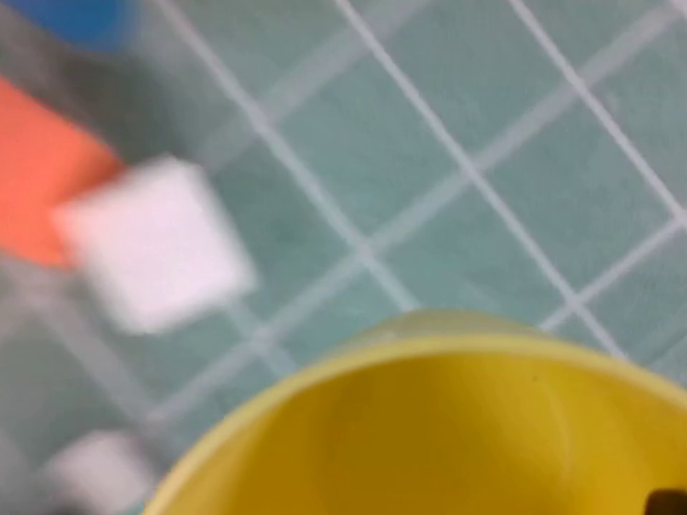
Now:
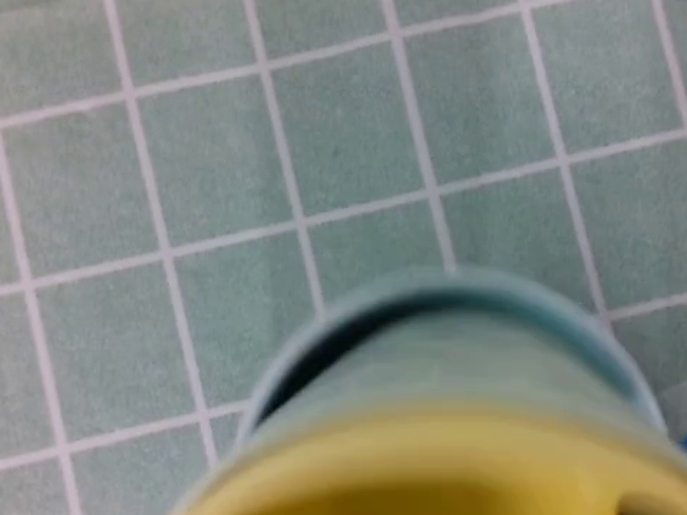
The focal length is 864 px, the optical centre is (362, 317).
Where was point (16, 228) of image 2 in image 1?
out of view
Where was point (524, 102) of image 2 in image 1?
out of view
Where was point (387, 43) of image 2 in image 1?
out of view
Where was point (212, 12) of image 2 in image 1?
out of view
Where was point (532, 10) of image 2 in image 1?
out of view
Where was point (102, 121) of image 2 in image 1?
out of view
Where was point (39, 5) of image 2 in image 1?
out of view
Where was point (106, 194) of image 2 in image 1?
out of view
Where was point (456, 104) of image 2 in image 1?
out of view
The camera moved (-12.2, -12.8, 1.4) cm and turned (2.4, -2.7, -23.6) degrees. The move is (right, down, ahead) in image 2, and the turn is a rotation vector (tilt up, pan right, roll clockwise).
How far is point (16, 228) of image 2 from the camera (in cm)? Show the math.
In image 1: out of view, so can't triangulate
Estimated depth: about 25.7 cm
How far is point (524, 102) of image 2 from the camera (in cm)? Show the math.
In image 1: out of view, so can't triangulate
Estimated depth: about 26.4 cm
